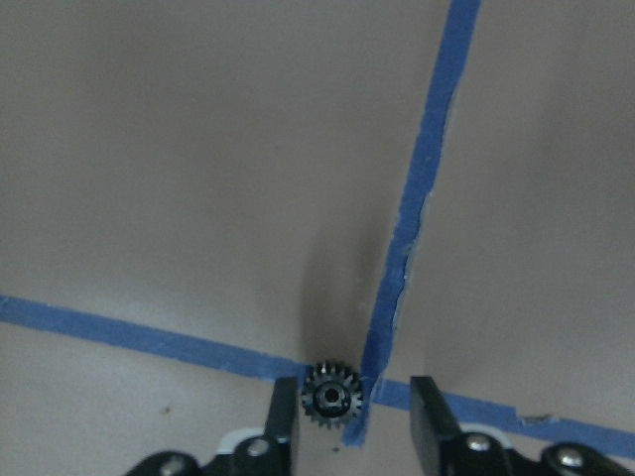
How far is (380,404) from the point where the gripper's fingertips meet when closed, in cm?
1.5

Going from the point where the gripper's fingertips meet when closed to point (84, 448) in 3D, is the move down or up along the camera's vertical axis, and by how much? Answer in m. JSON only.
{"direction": "down", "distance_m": 0.022}

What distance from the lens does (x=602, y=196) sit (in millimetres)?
162

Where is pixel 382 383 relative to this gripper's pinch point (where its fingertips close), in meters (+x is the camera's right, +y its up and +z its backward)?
(0.011, 0.004, -0.010)

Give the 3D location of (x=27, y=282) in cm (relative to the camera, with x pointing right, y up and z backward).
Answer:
(-10.7, -1.6, -16.9)

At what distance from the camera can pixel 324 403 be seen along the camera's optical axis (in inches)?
6.42

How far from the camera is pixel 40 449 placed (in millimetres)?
175

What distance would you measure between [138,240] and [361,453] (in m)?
0.114

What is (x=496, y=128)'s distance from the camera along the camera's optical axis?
0.161m

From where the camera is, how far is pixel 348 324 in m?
0.168

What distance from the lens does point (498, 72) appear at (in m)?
0.159

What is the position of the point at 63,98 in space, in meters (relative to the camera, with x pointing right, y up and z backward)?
(-0.090, 0.049, -0.163)

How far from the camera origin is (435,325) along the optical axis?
0.167m

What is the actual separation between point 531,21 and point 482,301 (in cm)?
9.9

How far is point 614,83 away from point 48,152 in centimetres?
20.0

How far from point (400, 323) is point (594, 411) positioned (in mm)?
79

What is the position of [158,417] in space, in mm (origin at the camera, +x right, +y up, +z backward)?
(-60, -67, -173)

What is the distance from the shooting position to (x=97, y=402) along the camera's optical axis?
172 mm

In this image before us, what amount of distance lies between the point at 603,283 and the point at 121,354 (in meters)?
0.177

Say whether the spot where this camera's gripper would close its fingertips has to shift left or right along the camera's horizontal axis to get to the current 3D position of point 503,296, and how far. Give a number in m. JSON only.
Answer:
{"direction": "right", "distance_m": 0.054}

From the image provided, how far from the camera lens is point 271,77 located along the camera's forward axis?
161mm

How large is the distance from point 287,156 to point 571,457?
12.0 cm
